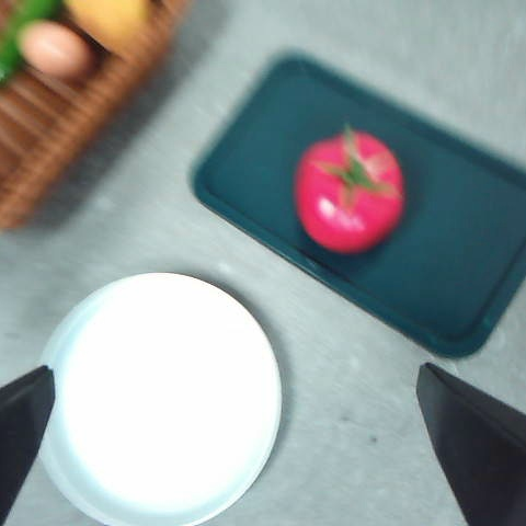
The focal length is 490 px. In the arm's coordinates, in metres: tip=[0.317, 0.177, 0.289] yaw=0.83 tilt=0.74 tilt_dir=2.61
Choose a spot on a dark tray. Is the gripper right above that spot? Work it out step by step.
Dark tray: at (442, 279)
Going straight down, the gripper lands at: (298, 421)
Gap right in the image ~ 0.113 m
Gap up in the image ~ 0.103 m
Image right, in the arm's axes = (cos(yaw), sin(yaw)) = (cos(0.83), sin(0.83)) = (0.675, 0.738)
Image up, in the arm's axes = (-sin(yaw), cos(yaw)) = (-0.738, 0.675)
Move = gap right * image right + gap up * image up = 0.113 * (0.675, 0.738) + 0.103 * (-0.738, 0.675) = (0.000, 0.153) m
New position = tip + move = (0.317, 0.177) + (0.000, 0.153) = (0.317, 0.330) m
Distance to move = sqrt(0.000**2 + 0.153**2) = 0.153 m
Lined up (within 0.02 m)? 0.153 >= 0.02, so no
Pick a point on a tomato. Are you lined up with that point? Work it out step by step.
Tomato: at (350, 183)
Going straight down, the gripper lands at: (298, 421)
Gap right in the image ~ 0.044 m
Gap up in the image ~ 0.152 m
Image right, in the arm's axes = (cos(yaw), sin(yaw)) = (cos(0.83), sin(0.83)) = (0.675, 0.738)
Image up, in the arm's axes = (-sin(yaw), cos(yaw)) = (-0.738, 0.675)
Move = gap right * image right + gap up * image up = 0.044 * (0.675, 0.738) + 0.152 * (-0.738, 0.675) = (-0.082, 0.135) m
New position = tip + move = (0.317, 0.177) + (-0.082, 0.135) = (0.235, 0.312) m
Distance to move = sqrt((-0.082)**2 + 0.135**2) = 0.158 m
Lined up (within 0.02 m)? 0.158 >= 0.02, so no
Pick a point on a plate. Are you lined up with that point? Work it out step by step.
Plate: at (162, 430)
Going straight down, the gripper lands at: (298, 421)
Gap right in the image ~ -0.102 m
Gap up in the image ~ -0.008 m
Image right, in the arm's axes = (cos(yaw), sin(yaw)) = (cos(0.83), sin(0.83)) = (0.675, 0.738)
Image up, in the arm's axes = (-sin(yaw), cos(yaw)) = (-0.738, 0.675)
Move = gap right * image right + gap up * image up = -0.102 * (0.675, 0.738) + (-0.008) * (-0.738, 0.675) = (-0.063, -0.081) m
New position = tip + move = (0.317, 0.177) + (-0.063, -0.081) = (0.254, 0.096) m
Distance to move = sqrt((-0.063)**2 + (-0.081)**2) = 0.103 m
Lined up (within 0.02 m)? 0.103 >= 0.02, so no
